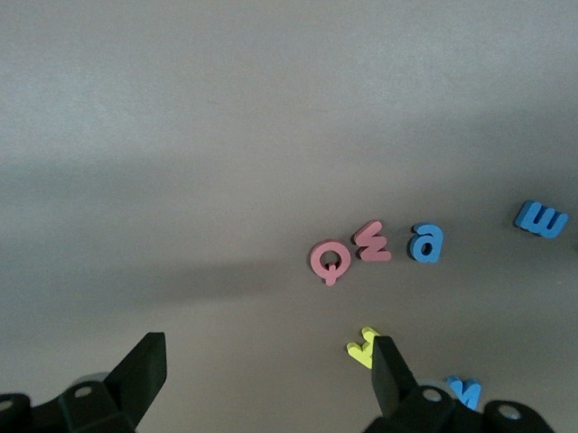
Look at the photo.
(1) Depth of the pink Q-shaped letter near 330,272 from the viewer, in centimetres? Number only.
Solution: 29.0
(2) What's the left-right separation from the fingertips to the pink Q-shaped letter near 330,272, in centimetres? Number only. Positive means right.
Solution: 4.2
